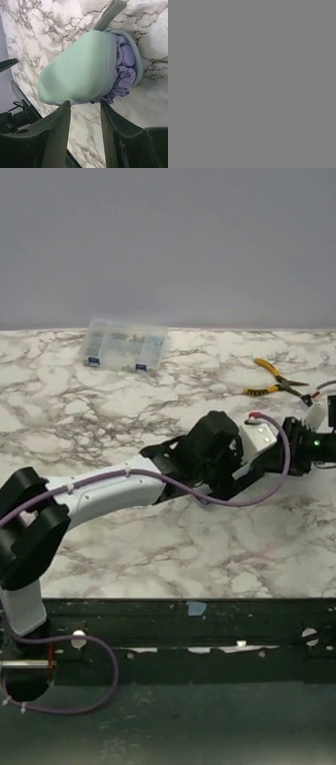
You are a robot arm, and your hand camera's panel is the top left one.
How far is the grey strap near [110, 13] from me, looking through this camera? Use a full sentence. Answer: The distance from the camera to the grey strap near [110, 13] is 13.1 centimeters.
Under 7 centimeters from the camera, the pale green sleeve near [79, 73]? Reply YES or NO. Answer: NO
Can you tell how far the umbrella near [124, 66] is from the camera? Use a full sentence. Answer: The z-distance from the camera to the umbrella near [124, 66] is 12.9 centimeters.
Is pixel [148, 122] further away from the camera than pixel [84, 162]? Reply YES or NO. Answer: NO
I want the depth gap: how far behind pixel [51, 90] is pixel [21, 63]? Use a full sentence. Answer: The offset in depth of pixel [21, 63] relative to pixel [51, 90] is 37.9 centimeters.
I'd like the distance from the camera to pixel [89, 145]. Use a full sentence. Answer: Pixel [89, 145] appears at a camera distance of 29.3 centimeters.
